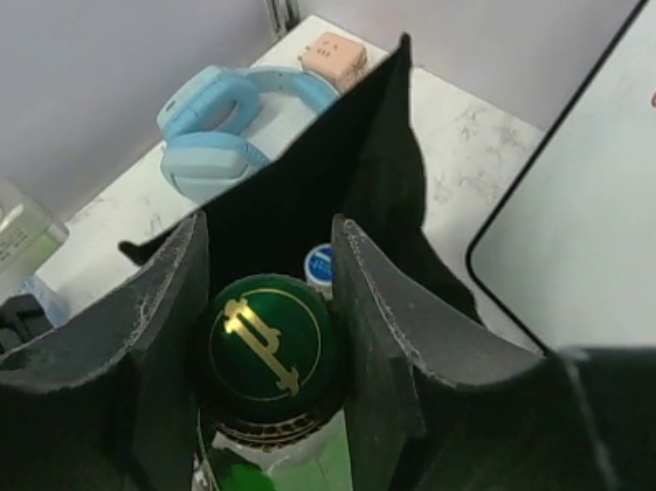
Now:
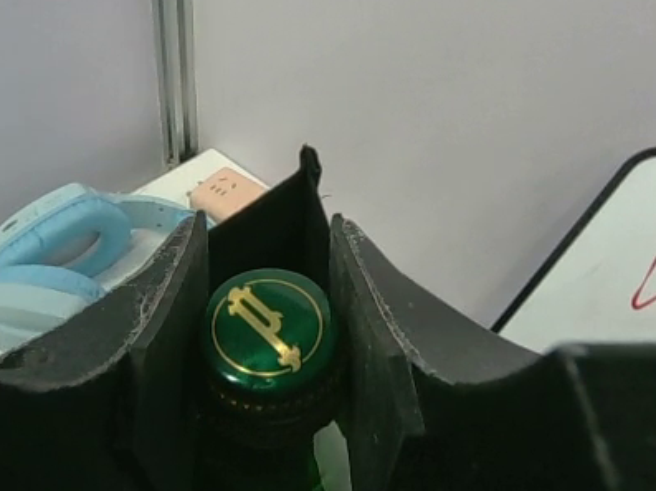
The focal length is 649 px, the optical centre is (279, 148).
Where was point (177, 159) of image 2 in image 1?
[284, 28]
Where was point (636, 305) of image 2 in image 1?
[655, 103]
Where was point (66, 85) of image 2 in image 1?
out of view
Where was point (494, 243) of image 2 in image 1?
[557, 65]
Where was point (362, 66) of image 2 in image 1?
out of view
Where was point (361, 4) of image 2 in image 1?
out of view
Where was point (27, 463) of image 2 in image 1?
on the gripper
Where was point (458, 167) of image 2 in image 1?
[520, 7]
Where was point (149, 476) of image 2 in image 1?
on the gripper
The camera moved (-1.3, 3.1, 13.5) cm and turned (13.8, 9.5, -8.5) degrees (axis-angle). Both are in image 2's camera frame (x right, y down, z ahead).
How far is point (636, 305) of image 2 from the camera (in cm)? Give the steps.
In image 1: (655, 103)
Lens distortion: small
Corrected for the turn = (655, 103) rotated by (-13.8, -9.5, 8.5) degrees = (520, 303)
Parallax in x = 520 - 636 = -116 px
Pixels from centre = 520 - 279 = 241 px
Depth = (focal length * move right - pixels from centre * move ahead) / parallax = (649 * (-1.3) - 241 * 13.5) / (-116) = (-843.7 - 3253.5) / (-116) = -4097.2 / (-116) = 35.3 cm
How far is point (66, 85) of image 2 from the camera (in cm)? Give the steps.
In image 1: out of view, so can't triangulate
Estimated depth ≈ 62.9 cm
